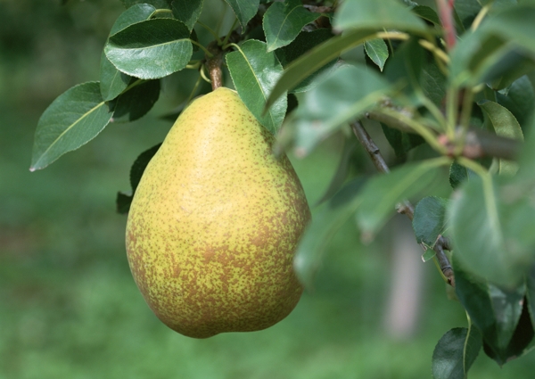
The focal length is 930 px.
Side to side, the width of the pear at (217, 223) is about 76 mm.
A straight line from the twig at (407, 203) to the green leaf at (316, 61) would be 121 mm long.
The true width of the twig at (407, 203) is 6 mm.
